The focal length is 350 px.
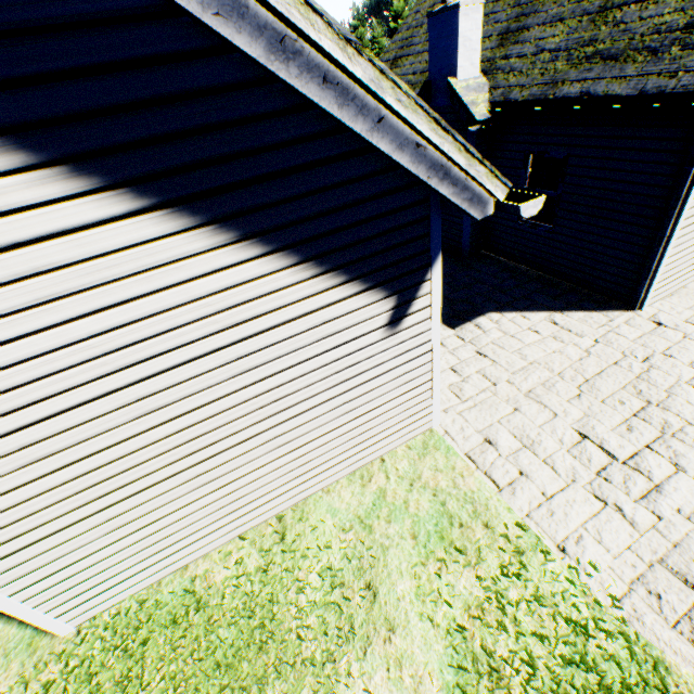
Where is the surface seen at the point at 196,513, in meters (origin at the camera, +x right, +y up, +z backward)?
(-1.69, -1.87, -3.91)

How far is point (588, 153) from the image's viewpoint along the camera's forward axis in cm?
638

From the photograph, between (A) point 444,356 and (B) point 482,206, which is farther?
(A) point 444,356

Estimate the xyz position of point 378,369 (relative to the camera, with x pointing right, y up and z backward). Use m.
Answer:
(0.38, -0.26, -4.11)

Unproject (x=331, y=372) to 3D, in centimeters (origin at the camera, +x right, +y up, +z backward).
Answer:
(-17, -28, -379)

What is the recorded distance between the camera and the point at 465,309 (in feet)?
24.9

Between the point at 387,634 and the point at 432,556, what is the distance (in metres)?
0.88

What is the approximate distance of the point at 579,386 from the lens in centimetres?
546

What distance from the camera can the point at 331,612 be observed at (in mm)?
3662

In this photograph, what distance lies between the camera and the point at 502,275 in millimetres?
8453

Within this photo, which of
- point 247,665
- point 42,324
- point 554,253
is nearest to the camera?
point 42,324

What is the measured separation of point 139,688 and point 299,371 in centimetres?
348

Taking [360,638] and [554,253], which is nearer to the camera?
[360,638]

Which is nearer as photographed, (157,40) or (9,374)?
(157,40)

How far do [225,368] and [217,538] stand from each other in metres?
2.49

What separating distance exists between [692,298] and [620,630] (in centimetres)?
646

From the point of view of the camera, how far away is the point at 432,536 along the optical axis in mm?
4090

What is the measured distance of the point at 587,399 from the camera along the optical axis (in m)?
5.24

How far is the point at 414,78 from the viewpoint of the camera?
998 centimetres

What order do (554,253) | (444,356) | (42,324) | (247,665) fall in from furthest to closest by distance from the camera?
(554,253)
(444,356)
(247,665)
(42,324)

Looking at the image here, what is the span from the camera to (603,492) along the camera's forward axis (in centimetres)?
416

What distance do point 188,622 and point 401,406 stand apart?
3.42m

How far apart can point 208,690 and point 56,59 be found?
4987 mm
